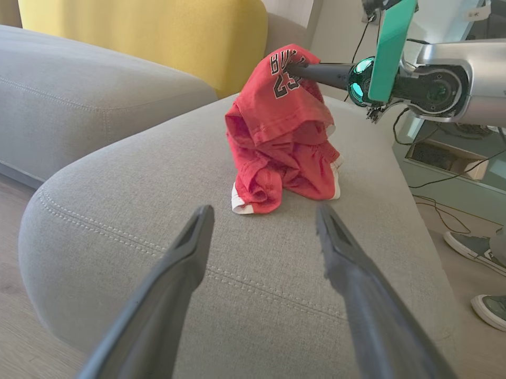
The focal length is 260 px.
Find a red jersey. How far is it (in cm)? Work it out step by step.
Pixel: (278, 131)
Opposite edges: (276, 50), (286, 189)
Apparent size = √((286 - 276)² + (189 - 50)²) = 139 px
Real size ≈ 16.6 cm
Depth = focal length × real size / apparent size = 260 × 16.6 / 139 = 31.1 cm
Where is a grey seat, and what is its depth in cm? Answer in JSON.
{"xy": [146, 173], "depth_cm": 32.5}
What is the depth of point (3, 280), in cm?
49.8
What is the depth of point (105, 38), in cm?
100.6
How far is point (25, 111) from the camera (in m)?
0.554
